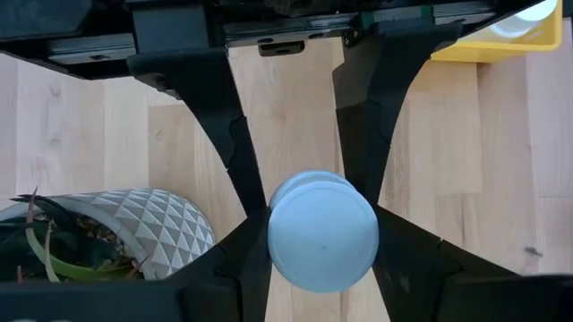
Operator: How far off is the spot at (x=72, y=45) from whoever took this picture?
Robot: approx. 9.2 cm
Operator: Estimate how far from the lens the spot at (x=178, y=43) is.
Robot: approx. 7.6 cm
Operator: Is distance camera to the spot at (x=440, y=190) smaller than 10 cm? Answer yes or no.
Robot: no
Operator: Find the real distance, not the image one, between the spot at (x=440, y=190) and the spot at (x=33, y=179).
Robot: approx. 40.7 cm
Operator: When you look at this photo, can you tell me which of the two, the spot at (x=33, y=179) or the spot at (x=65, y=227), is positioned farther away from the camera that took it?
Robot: the spot at (x=33, y=179)
